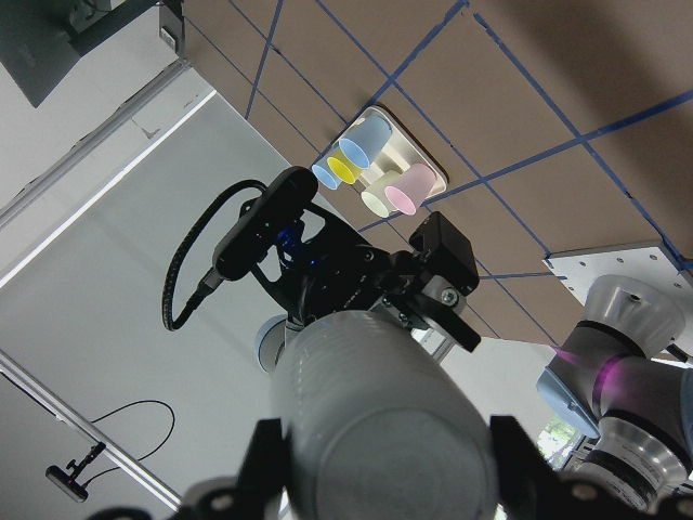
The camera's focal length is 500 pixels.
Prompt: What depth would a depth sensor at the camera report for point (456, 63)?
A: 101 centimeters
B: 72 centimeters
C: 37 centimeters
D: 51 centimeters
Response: B

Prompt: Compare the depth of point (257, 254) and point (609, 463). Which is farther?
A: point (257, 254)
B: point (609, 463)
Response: B

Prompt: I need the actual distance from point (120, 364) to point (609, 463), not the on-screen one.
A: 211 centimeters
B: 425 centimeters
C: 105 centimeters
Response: A

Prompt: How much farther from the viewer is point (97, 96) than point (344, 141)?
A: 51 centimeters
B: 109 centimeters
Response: B

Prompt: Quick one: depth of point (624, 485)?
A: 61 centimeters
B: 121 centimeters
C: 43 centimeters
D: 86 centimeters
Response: A

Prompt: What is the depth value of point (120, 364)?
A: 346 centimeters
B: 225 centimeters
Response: B

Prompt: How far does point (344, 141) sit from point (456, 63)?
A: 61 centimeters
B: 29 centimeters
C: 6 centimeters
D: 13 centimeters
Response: B

